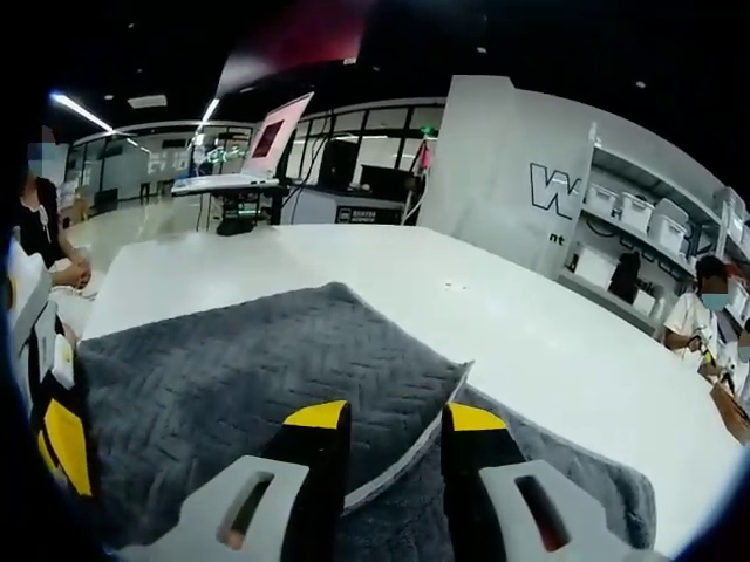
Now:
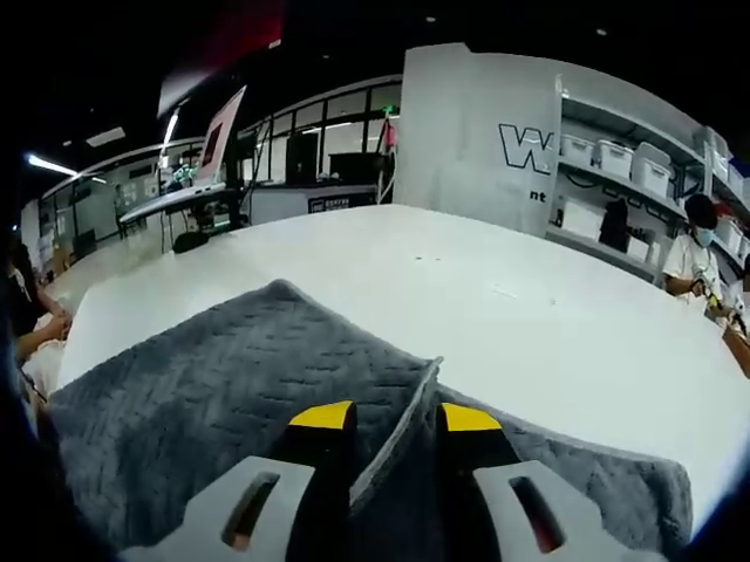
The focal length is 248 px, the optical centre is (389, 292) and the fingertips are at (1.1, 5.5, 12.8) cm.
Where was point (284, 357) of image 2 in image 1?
[349, 346]
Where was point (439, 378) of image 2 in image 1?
[468, 378]
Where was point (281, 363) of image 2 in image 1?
[348, 350]
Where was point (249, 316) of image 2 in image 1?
[313, 308]
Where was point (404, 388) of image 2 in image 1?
[445, 381]
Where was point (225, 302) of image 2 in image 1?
[288, 292]
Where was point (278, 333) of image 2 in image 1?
[341, 326]
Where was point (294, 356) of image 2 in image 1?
[358, 346]
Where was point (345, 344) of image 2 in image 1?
[398, 343]
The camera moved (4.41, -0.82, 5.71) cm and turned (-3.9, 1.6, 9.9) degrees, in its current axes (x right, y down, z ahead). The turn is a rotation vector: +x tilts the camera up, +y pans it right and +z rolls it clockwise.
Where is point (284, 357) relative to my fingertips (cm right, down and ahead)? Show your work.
In image 1: (349, 346)
Lens distortion: too large to triangulate
Depth ≈ 16.9 cm
Right of the camera ≈ -7.9 cm
Down from the camera ≈ 4.9 cm
From the fingertips = (right, down, depth) - fingertips = (-7.9, 4.9, 16.9) - (1.1, 5.5, 12.8) = (-9.0, -0.6, 4.1) cm
Between the fingers? no
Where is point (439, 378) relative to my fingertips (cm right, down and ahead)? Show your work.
In image 1: (468, 378)
Lens distortion: too large to triangulate
Depth ≈ 17.6 cm
Right of the camera ≈ 3.8 cm
Down from the camera ≈ 6.5 cm
From the fingertips = (right, down, depth) - fingertips = (3.8, 6.5, 17.6) - (1.1, 5.5, 12.8) = (2.7, 1.0, 4.8) cm
Between the fingers? no
